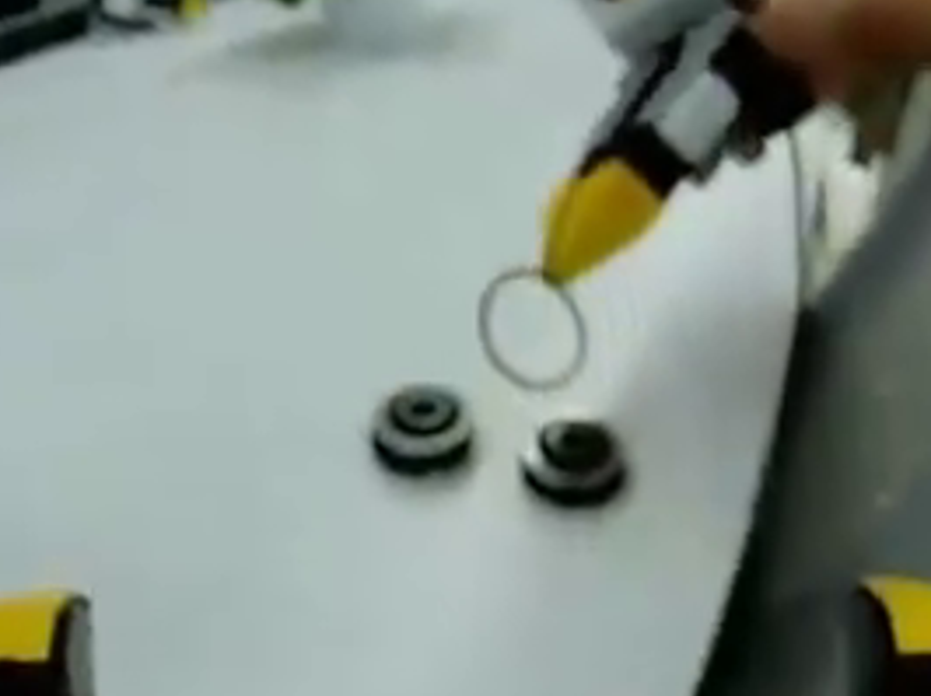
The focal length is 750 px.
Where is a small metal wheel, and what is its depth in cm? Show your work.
Pixel: (418, 435)
Endpoints: (372, 431), (470, 431)
Apparent size = 470 - 372 = 98 px
Physical size ≈ 3.9 cm
Depth = focal length * physical size / apparent size = 750 * 3.9 / 98 = 29.8 cm
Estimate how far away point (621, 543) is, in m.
0.261
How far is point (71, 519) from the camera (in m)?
0.266
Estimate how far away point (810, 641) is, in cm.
21.3
